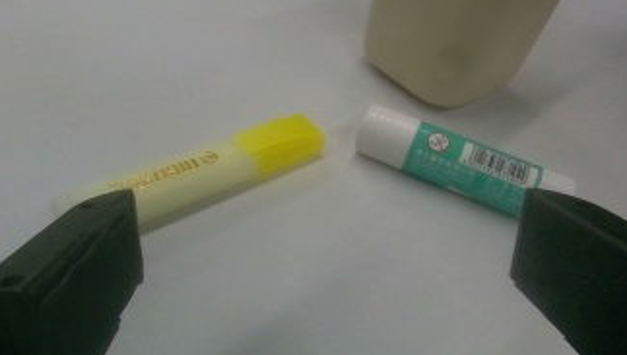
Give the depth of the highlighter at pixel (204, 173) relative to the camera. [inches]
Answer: 7.0in
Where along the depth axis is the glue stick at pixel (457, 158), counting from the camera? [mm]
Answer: 195mm
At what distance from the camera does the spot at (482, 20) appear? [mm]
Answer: 209mm
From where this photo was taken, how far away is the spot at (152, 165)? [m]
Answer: 0.177m
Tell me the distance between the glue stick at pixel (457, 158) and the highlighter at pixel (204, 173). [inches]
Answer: 4.4in
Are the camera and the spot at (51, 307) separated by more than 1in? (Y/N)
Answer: Y
